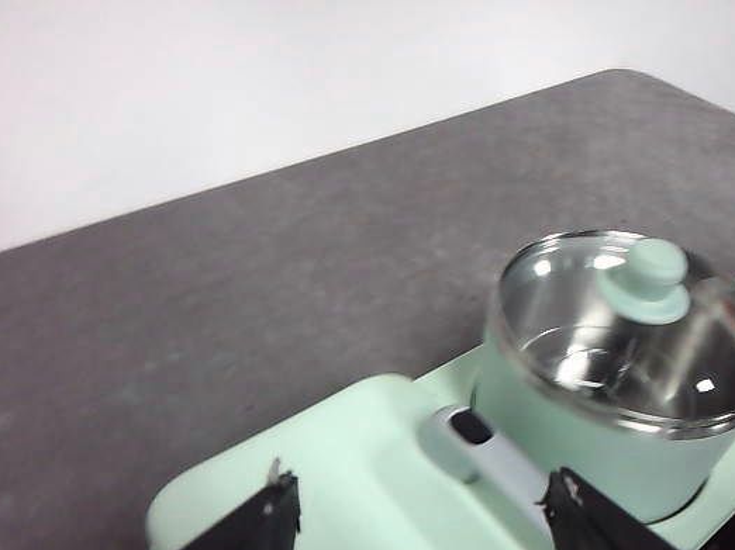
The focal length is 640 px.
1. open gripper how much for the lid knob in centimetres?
around 4.4 centimeters
